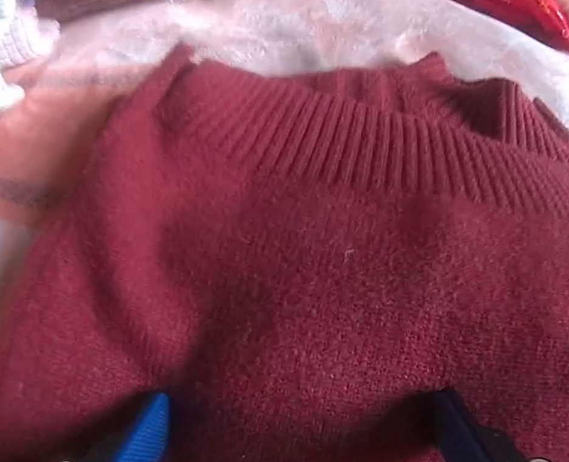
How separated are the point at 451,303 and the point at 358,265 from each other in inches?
1.20

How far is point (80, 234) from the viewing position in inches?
4.48

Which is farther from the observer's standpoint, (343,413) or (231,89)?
(231,89)

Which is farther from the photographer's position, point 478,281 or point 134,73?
point 134,73

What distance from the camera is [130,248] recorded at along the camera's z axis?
11.4cm

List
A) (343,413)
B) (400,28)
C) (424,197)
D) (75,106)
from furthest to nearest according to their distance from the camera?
(400,28), (75,106), (424,197), (343,413)

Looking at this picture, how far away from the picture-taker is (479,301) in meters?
0.101

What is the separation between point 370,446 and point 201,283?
0.068 m

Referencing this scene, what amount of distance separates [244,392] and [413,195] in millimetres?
94

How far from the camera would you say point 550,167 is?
16.4 centimetres

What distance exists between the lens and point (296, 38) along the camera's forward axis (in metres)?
0.262

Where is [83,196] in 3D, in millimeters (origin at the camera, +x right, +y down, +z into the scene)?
(-72, -15, 122)

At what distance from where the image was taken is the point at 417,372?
0.092m

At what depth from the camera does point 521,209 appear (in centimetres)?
13.4

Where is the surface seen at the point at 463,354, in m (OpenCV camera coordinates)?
(0.051, 0.034, 0.093)

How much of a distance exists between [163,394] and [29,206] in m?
0.141

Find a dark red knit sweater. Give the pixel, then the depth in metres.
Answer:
[362,316], 0.101 metres

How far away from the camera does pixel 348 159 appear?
0.503 feet
